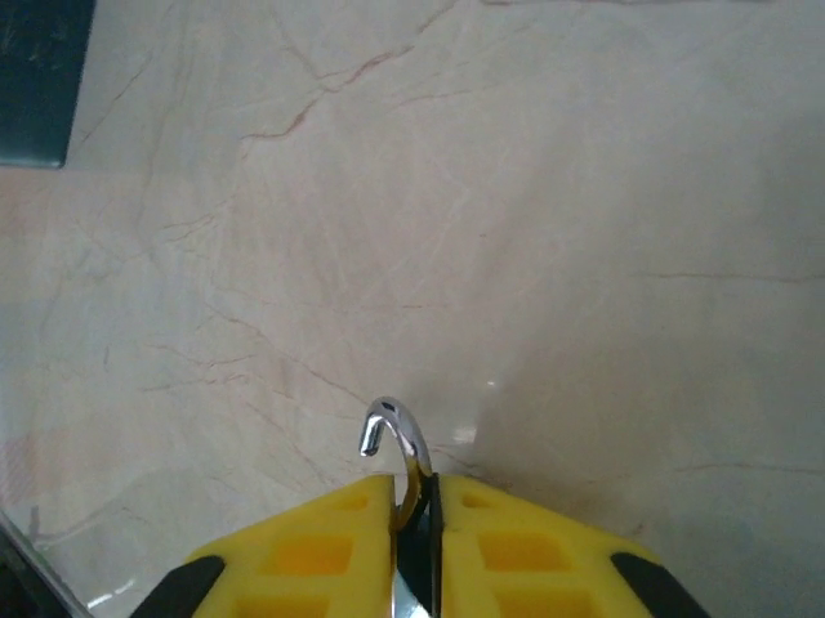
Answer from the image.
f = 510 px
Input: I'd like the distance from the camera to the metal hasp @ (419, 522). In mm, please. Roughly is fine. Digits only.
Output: 87
